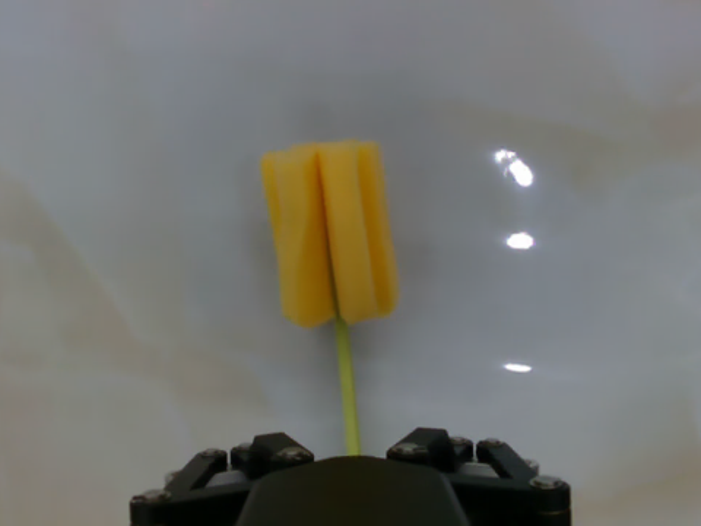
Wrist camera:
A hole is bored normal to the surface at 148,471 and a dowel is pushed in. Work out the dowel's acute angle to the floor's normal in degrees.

0 deg

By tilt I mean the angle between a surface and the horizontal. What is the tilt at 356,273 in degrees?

17 deg

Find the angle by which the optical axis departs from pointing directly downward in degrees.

5 deg

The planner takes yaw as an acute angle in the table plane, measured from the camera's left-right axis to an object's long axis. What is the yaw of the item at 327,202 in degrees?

82 deg

